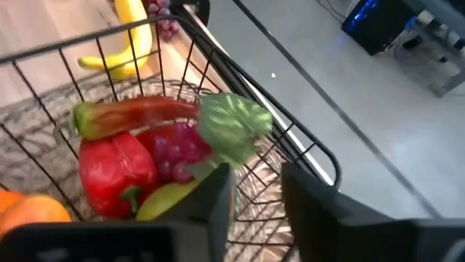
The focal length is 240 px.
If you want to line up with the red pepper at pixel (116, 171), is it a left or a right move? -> left
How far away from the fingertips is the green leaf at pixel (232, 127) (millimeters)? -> 37 mm
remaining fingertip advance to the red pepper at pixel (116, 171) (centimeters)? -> 7.5 cm
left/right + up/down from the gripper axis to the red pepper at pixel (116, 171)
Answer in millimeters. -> 111 mm to the left and 44 mm down
